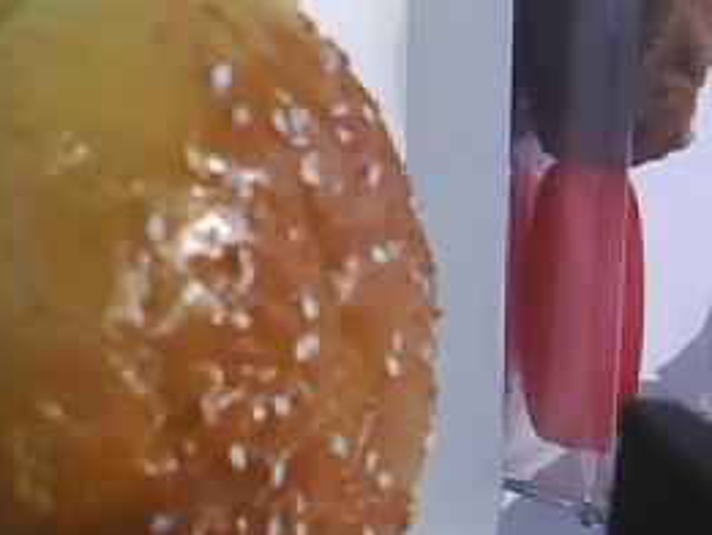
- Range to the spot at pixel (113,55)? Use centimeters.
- 11.8 centimeters
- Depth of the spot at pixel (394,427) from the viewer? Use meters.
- 0.142 meters
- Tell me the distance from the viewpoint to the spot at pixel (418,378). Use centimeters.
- 14.9 centimeters
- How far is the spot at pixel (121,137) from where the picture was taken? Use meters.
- 0.114 meters
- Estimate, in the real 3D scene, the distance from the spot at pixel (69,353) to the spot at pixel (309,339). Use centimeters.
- 2.6 centimeters
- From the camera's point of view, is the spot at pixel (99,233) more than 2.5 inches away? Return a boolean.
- true
